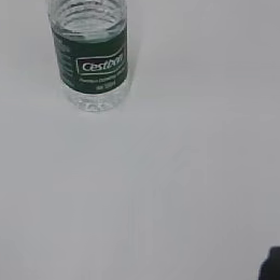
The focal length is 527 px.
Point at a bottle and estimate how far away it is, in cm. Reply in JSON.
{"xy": [89, 29], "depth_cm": 38.4}
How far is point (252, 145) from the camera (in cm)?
42.3
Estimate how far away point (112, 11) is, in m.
0.384
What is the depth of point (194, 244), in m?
0.370
